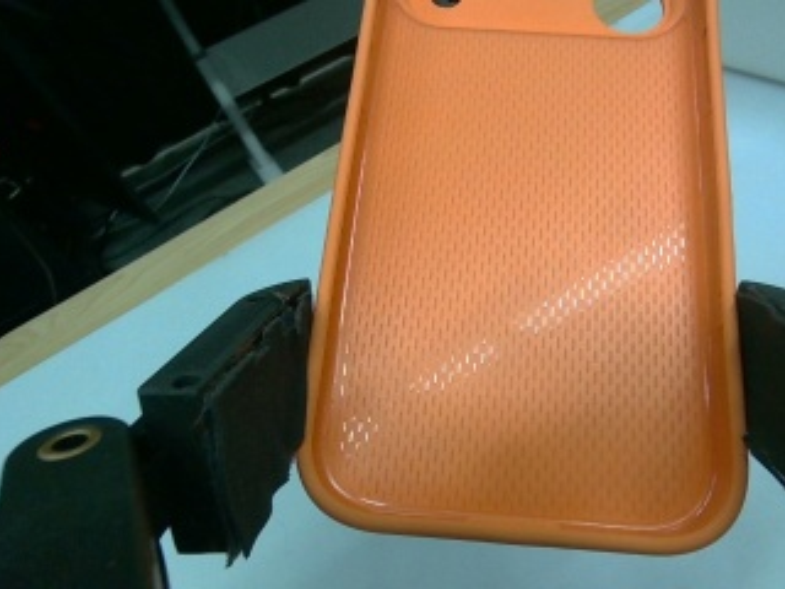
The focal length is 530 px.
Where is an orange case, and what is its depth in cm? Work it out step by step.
Pixel: (528, 268)
Opposite edges: (320, 277), (734, 277)
Span in pixels = 734 - 320 = 414 px
Actual span ≈ 7.1 cm
Distance = focal length × actual span / span in pixels = 530 × 7.1 / 414 = 9.1 cm
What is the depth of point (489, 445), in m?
0.09
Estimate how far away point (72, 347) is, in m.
0.36
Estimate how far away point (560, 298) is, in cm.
9.5
